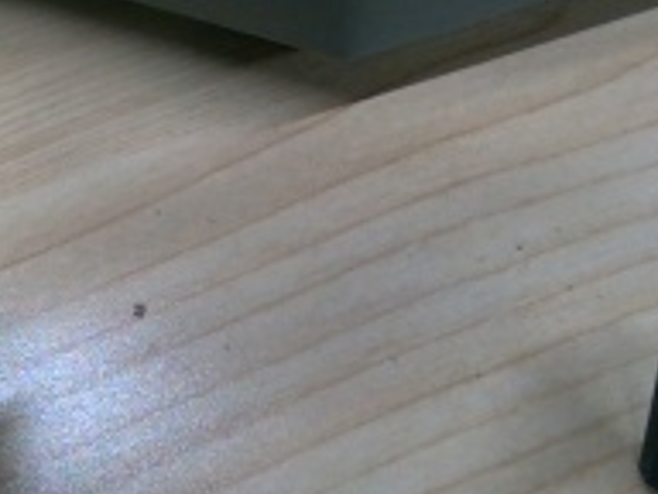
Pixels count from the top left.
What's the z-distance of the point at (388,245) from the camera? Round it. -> 6 inches
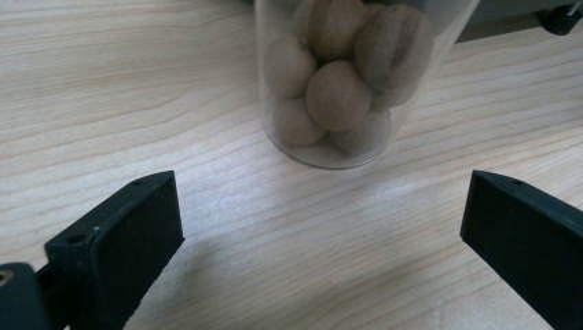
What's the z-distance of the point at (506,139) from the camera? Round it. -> 8 inches
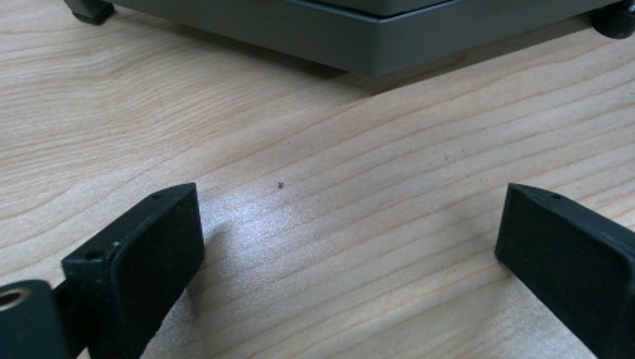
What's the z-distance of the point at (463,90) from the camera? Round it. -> 7 inches
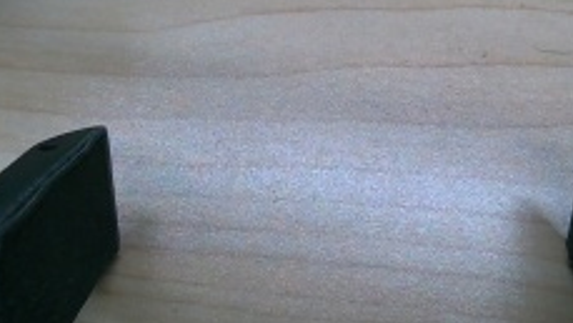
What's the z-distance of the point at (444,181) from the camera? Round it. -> 4 inches
